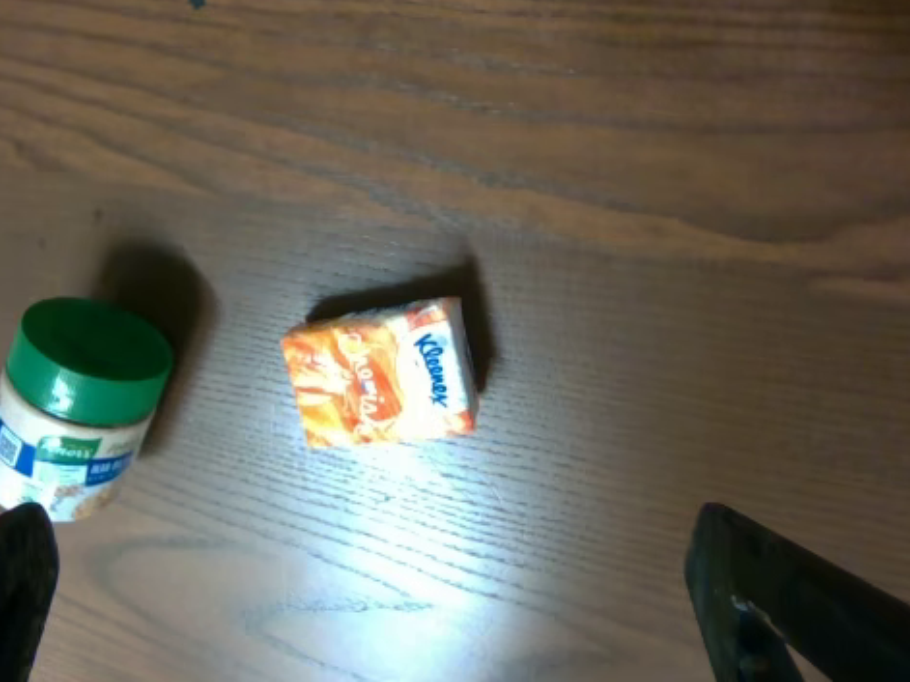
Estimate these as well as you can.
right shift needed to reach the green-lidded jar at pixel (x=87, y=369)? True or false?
False
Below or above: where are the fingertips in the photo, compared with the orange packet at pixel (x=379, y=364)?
In the photo, the fingertips are below the orange packet at pixel (x=379, y=364).
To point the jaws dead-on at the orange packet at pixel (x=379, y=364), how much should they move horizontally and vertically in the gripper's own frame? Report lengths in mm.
The in-plane displacement from the gripper axis to the orange packet at pixel (x=379, y=364) amounts to 6 millimeters to the right and 43 millimeters down.
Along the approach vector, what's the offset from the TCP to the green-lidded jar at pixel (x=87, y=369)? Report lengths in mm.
Still 152 millimeters.
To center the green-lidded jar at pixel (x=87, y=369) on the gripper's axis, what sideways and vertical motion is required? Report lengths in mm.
The gripper should go 113 millimeters to the left and 49 millimeters down.
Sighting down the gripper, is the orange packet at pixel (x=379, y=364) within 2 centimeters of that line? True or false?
False
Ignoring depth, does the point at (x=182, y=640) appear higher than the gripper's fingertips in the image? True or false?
False.
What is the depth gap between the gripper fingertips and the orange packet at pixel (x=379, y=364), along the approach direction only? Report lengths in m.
Approx. 0.147 meters.
